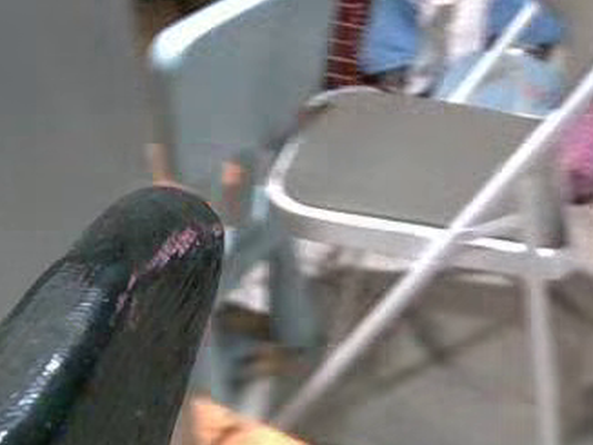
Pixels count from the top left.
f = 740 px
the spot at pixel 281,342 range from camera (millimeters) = 1178
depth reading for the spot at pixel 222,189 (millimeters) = 861
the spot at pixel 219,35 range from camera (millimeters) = 738
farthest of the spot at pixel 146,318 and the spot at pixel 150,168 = spot at pixel 150,168
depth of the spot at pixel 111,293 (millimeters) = 74
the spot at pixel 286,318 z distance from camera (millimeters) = 1144
